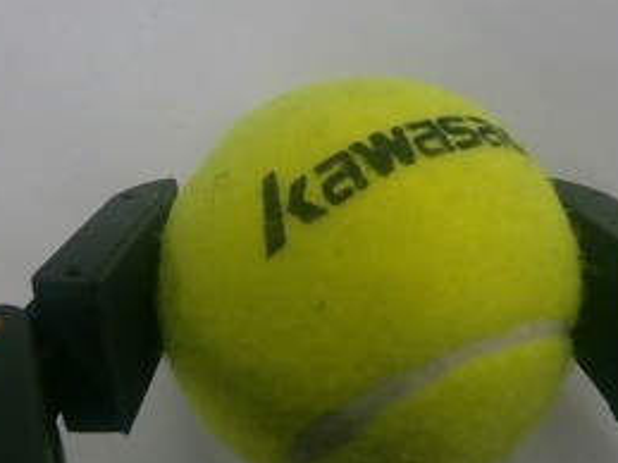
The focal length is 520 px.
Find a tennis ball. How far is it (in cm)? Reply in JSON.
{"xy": [371, 270], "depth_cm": 6.2}
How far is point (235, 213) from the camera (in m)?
0.07
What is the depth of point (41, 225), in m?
0.13
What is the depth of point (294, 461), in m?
0.07
